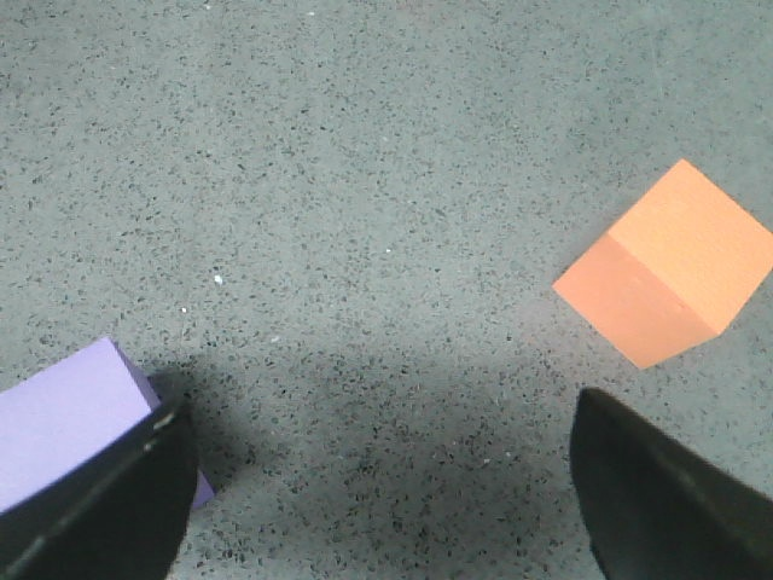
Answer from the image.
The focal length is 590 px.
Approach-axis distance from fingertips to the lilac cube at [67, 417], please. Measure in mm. About 66 mm along the axis.
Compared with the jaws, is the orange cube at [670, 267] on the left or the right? Right for the orange cube at [670, 267].
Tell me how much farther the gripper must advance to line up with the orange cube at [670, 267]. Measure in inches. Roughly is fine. Something like 5 in.
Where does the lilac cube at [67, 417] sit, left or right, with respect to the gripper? Should be left.
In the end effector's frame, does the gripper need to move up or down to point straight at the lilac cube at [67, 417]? Go down.
